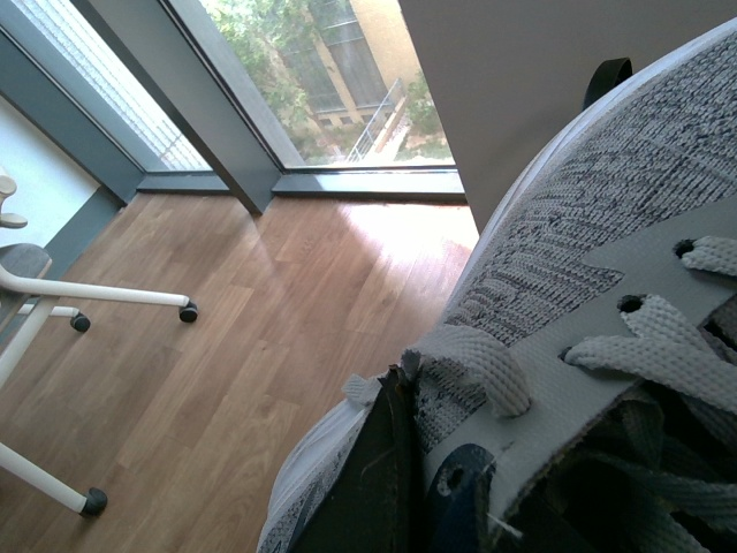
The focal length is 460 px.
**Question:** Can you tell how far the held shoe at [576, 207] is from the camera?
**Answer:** approx. 9.9 cm

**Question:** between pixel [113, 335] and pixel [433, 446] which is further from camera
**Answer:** pixel [113, 335]

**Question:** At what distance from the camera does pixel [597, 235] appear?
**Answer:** approx. 9.1 cm

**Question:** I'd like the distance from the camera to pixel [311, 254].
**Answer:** approx. 128.4 cm

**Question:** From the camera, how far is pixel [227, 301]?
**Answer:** approx. 129.5 cm

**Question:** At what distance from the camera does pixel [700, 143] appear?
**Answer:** approx. 9.3 cm

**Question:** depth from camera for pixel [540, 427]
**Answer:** approx. 6.7 cm

